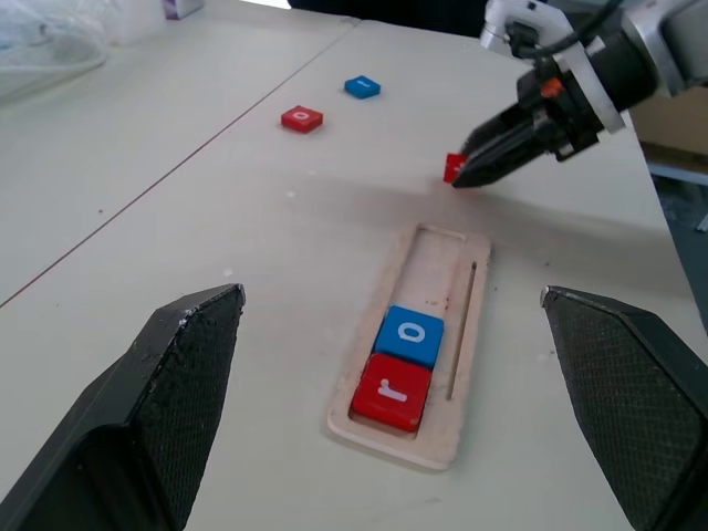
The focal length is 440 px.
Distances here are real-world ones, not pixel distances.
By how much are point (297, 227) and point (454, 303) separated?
11.0 centimetres

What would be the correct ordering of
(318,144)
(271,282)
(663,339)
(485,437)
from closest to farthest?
(663,339)
(485,437)
(271,282)
(318,144)

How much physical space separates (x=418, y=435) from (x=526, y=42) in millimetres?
231

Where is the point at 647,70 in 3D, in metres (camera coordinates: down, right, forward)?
(-0.116, 0.167, 0.243)

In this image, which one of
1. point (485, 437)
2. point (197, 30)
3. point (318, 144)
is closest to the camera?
point (485, 437)

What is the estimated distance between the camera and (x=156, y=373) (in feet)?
0.207

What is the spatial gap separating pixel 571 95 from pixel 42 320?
0.318m

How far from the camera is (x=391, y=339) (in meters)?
0.215

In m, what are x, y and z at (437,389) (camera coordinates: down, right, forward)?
(0.054, 0.038, 0.200)

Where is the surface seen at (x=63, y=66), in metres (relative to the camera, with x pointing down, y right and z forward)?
(-0.193, -0.271, 0.399)

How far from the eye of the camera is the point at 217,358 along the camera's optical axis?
0.085 m

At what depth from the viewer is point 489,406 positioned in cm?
20.0

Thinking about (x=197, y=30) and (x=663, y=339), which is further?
(x=197, y=30)

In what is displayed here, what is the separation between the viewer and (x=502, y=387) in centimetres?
20.8

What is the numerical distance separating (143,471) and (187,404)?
0.013 meters

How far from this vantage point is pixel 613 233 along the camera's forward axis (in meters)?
0.311

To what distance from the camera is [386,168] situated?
0.346 meters

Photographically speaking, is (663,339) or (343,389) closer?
(663,339)

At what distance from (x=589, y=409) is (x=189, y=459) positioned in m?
0.072

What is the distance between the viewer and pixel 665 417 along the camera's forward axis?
0.062 m

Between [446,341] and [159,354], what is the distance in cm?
17.4

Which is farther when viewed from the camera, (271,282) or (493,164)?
(493,164)

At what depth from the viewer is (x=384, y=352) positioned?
211 millimetres
